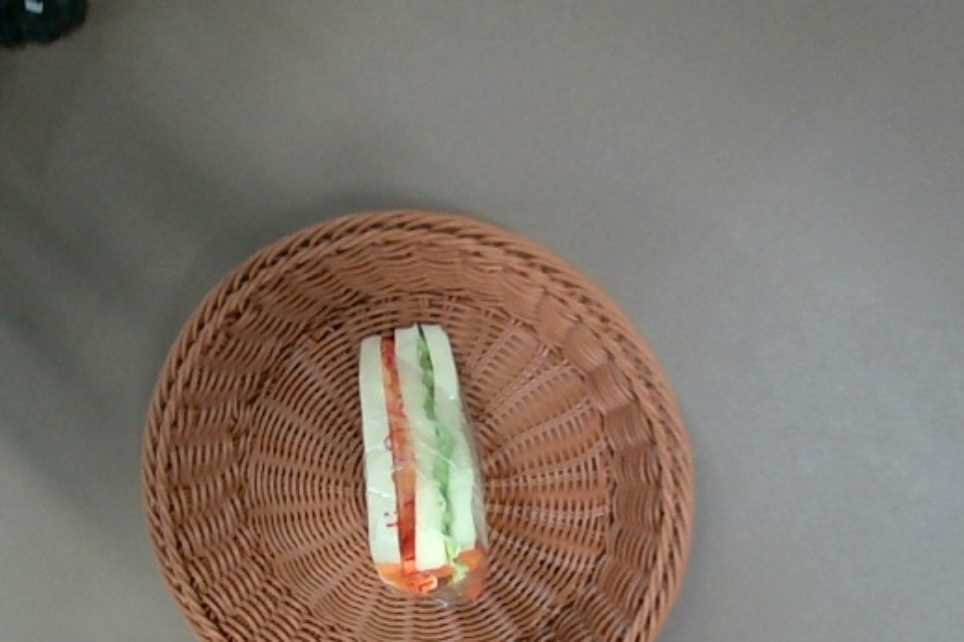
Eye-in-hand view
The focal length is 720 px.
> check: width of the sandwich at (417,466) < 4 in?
Yep.
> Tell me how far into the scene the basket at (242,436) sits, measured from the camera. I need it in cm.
42.8 cm from the camera.
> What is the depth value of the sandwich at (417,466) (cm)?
Maybe 32.2 cm.
